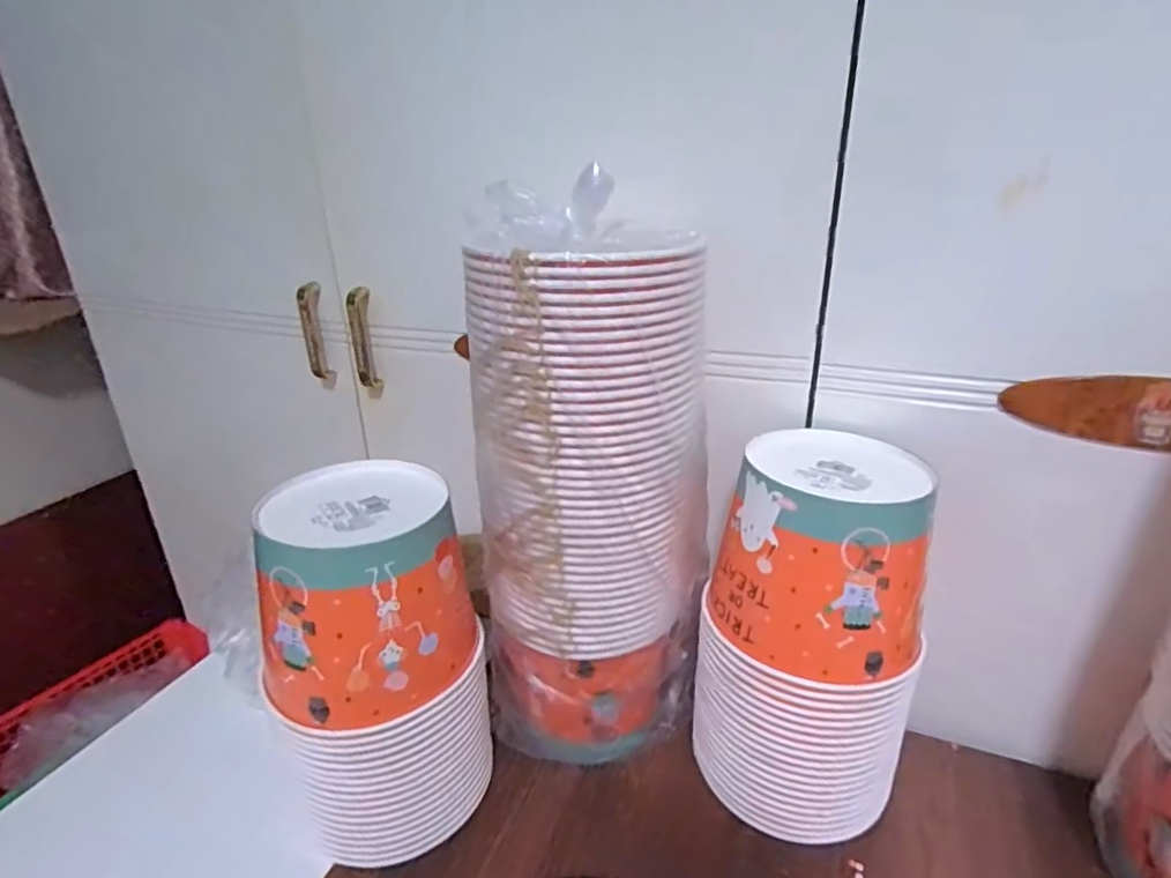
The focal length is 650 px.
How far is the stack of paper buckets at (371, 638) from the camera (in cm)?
49.1
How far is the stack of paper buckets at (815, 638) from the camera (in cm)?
49.9
